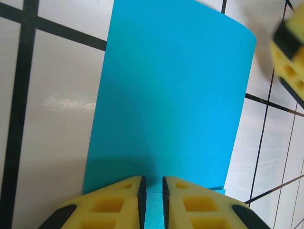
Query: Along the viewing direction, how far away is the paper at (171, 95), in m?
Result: 0.099
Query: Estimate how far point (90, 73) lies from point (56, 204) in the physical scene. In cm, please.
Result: 5.1
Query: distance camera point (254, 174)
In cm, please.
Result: 18.7
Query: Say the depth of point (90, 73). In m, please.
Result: 0.072
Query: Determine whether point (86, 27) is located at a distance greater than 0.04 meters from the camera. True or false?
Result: True.
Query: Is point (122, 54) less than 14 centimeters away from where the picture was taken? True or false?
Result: True.
